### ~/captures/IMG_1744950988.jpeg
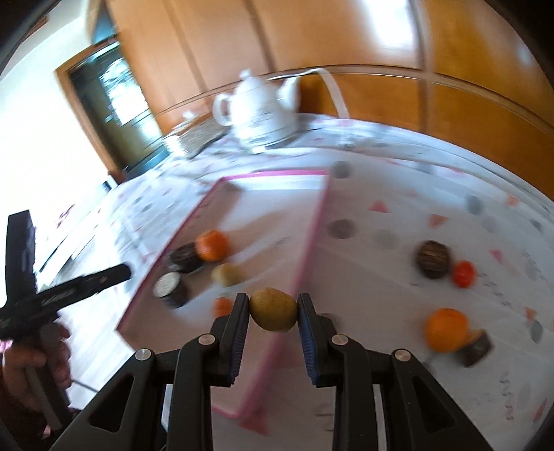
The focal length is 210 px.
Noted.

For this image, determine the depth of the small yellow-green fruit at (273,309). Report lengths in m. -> 0.105
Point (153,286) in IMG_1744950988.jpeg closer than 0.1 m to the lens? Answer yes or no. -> no
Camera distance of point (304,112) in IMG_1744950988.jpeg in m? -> 0.479
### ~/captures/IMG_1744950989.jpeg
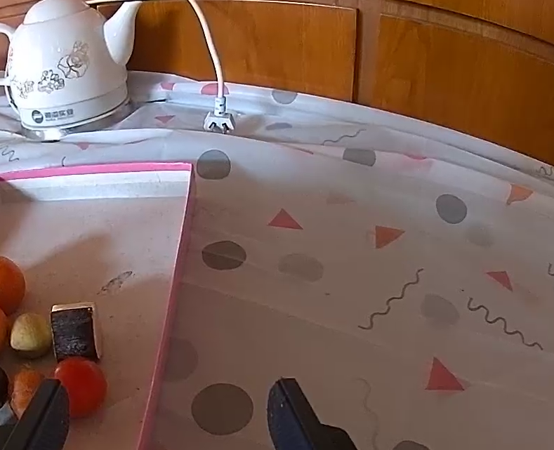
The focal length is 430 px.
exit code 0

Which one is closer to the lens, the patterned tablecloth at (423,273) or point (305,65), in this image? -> patterned tablecloth at (423,273)
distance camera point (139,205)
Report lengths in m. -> 0.336
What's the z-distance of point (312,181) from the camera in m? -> 0.382
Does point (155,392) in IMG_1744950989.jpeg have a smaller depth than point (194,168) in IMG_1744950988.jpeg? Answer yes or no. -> yes
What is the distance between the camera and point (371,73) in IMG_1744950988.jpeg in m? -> 0.291
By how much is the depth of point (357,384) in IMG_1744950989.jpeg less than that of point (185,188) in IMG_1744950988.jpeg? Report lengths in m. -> 0.214
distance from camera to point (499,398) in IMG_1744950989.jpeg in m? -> 0.224
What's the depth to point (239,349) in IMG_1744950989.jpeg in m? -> 0.233
